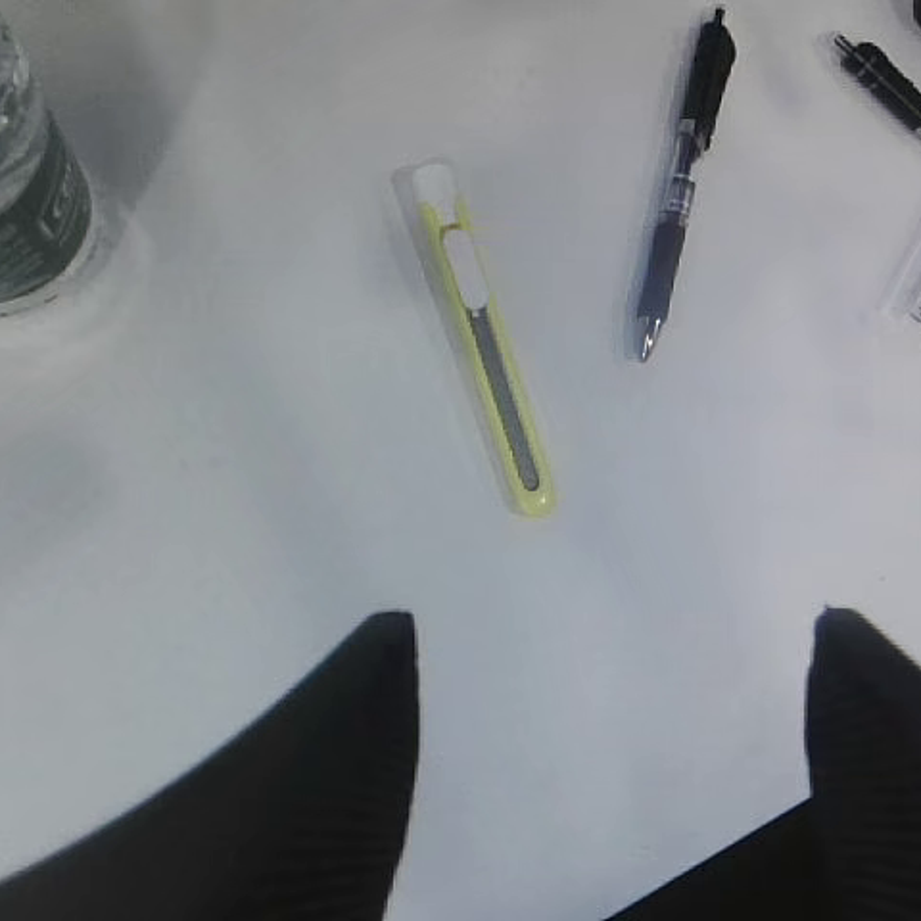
Could you check whether the gripper is right or left of the pen at (x=714, y=52) in this image?
A. left
B. right
A
Would the fingertips end up beyond the pen at (x=714, y=52) if the gripper moved forward exactly 10 cm?
A. Yes
B. No
B
